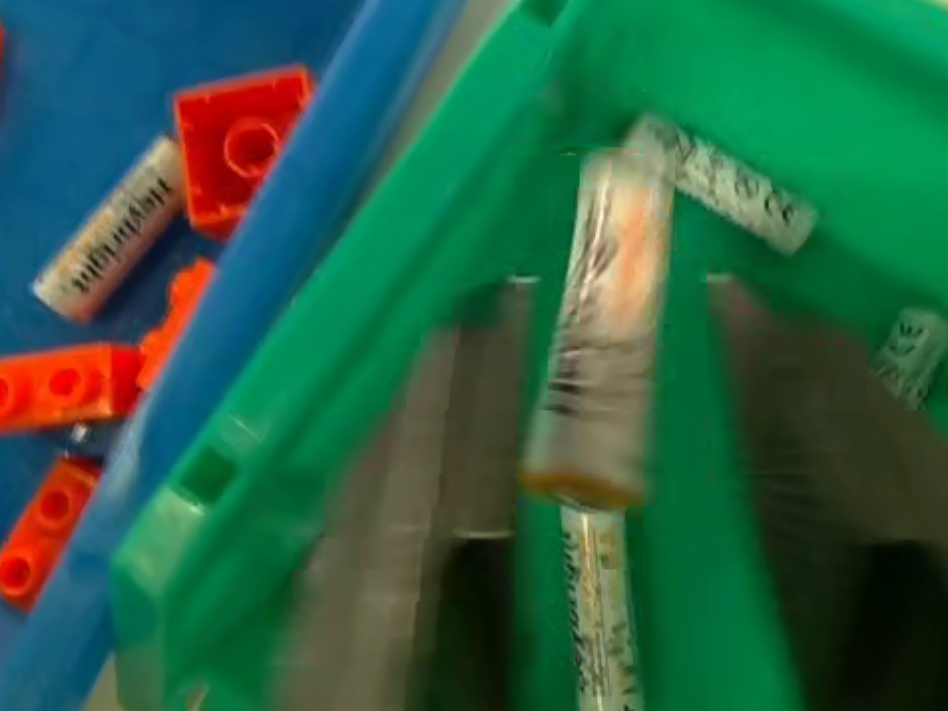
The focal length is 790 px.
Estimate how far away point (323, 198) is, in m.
0.132
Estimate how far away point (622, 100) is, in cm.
18.3
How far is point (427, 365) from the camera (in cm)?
7.5
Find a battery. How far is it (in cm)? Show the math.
Pixel: (88, 269)
Edge pixels: (54, 309), (180, 160)
Apparent span = √((180 - 54)² + (309 - 160)²) = 195 px
True span ≈ 4.6 cm
Depth = focal length · true span / apparent span = 790 · 4.6 / 195 = 18.6 cm
